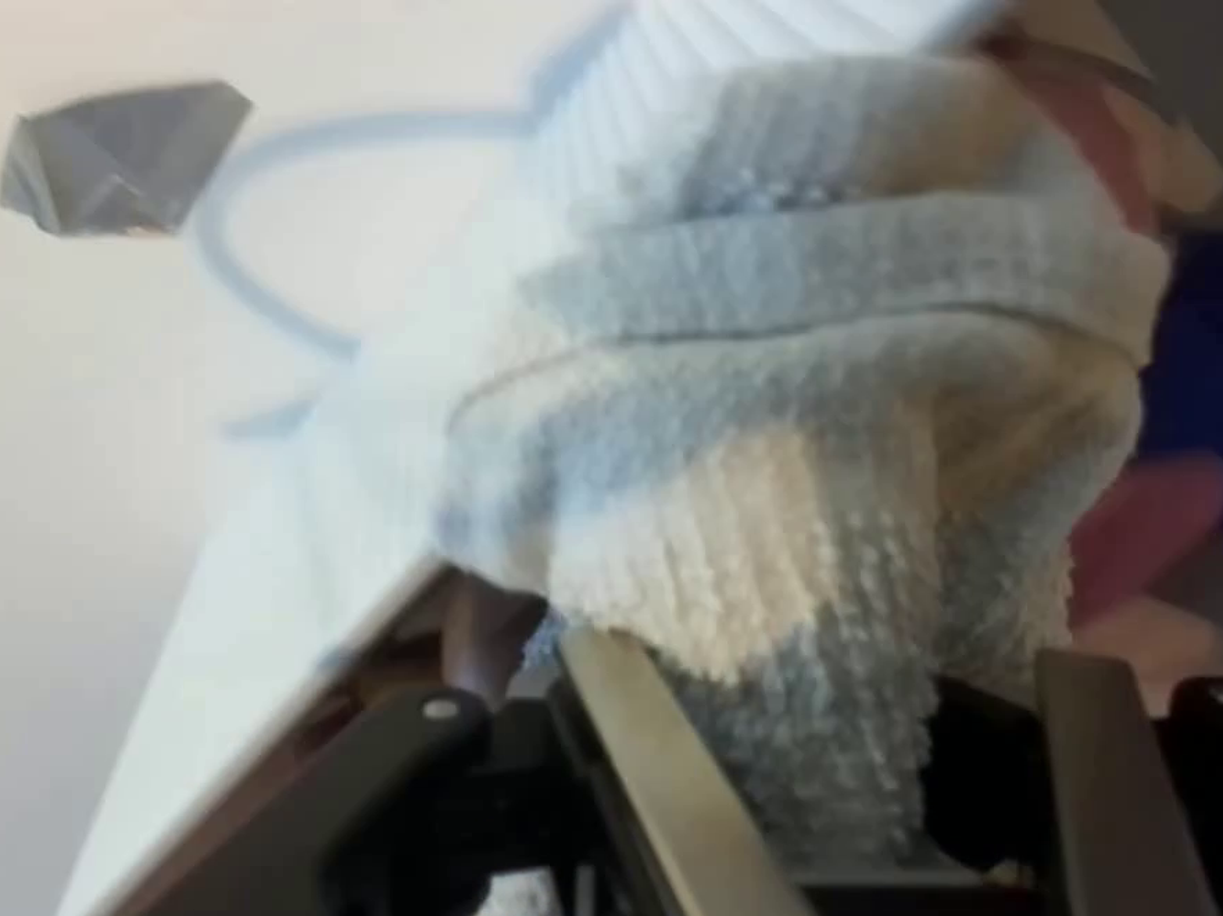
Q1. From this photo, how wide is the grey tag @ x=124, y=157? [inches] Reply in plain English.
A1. The grey tag @ x=124, y=157 is approximately 1.6 in in width.

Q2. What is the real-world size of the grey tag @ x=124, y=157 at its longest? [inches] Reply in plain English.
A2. Measured along its longest side, the grey tag @ x=124, y=157 is about 2.4 in.

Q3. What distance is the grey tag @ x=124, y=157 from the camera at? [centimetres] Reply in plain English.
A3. In camera coordinates, the grey tag @ x=124, y=157 has a depth of 28.6 cm.

